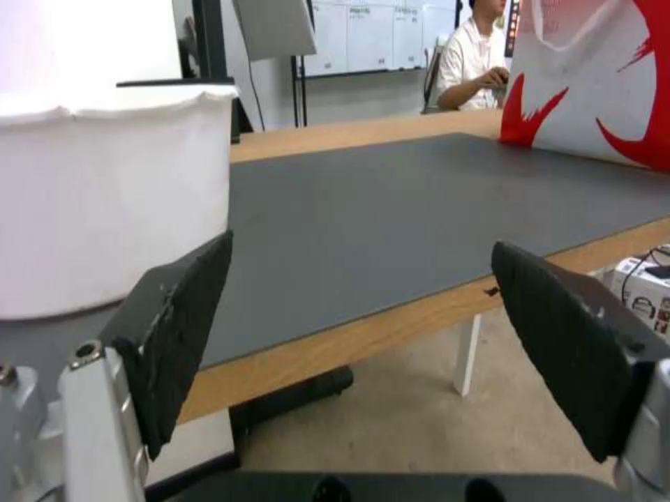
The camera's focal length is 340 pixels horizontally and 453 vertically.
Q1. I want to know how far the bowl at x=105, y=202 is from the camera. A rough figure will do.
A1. around 213 millimeters

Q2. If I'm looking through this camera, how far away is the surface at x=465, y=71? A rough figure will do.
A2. around 2127 millimeters

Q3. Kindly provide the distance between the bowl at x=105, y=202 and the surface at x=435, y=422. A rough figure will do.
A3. around 1214 millimeters

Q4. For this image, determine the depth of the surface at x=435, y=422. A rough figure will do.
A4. around 1207 millimeters

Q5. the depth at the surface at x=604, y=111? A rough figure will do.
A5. around 448 millimeters

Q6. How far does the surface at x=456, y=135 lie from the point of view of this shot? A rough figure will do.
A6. around 682 millimeters

